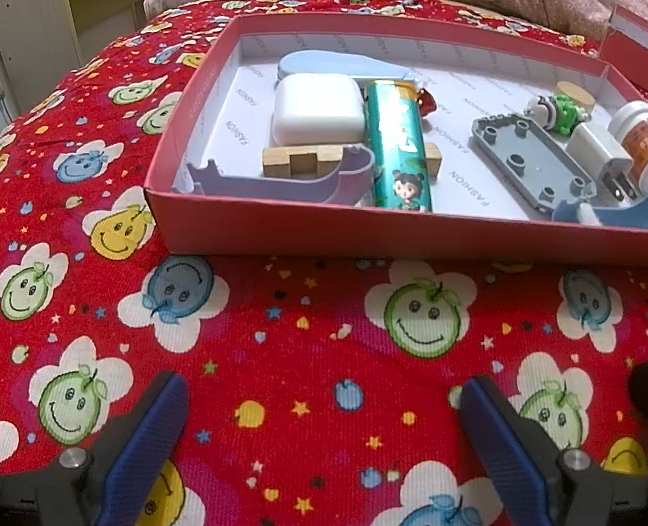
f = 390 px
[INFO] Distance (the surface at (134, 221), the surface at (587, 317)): 19 cm
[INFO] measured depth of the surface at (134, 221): 15 cm
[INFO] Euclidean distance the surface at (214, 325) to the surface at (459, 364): 8 cm
